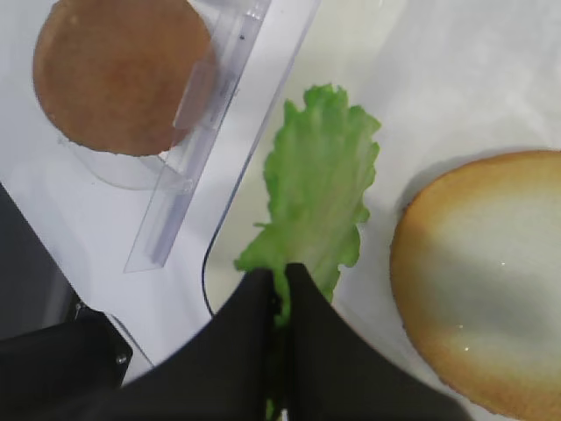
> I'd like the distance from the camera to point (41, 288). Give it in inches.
around 16.9 in
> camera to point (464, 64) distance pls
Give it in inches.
around 6.9 in
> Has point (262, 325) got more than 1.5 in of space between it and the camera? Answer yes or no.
yes
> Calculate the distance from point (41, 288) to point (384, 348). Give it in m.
around 0.366 m
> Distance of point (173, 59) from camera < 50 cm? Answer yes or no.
yes
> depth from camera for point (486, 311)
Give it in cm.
around 15.7 cm
